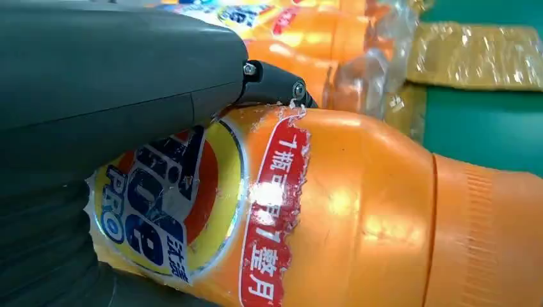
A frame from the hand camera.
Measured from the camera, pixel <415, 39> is 26 centimeters away.
